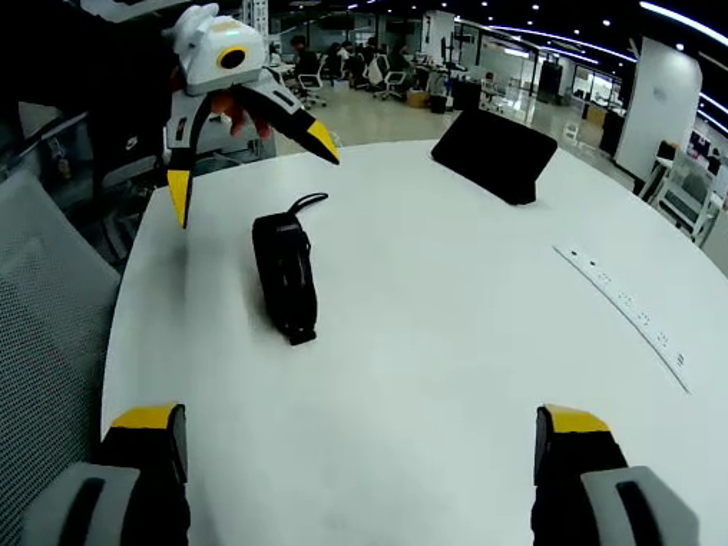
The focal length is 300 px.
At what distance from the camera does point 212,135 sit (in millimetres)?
900

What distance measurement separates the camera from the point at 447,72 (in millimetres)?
4009

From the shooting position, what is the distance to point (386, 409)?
215mm

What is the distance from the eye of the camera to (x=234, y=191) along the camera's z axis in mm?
469

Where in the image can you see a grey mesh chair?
(12,331)

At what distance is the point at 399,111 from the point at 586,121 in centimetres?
375.2

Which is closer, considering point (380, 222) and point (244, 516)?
point (244, 516)

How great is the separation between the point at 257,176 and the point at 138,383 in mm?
409

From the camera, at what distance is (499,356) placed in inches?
9.84

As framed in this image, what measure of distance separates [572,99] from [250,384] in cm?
684.6

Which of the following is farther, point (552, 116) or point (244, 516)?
point (552, 116)

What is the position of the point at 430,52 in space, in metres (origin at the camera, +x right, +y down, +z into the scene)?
(1.420, -4.488, 4.913)

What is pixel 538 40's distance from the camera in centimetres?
408.5

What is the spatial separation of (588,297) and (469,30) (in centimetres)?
675.9

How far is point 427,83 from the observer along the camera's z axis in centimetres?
419.4

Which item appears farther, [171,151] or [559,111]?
[559,111]

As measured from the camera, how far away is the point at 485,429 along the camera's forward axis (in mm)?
200

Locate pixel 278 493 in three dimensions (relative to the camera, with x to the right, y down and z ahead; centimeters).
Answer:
(-5.6, 15.1, 16.1)
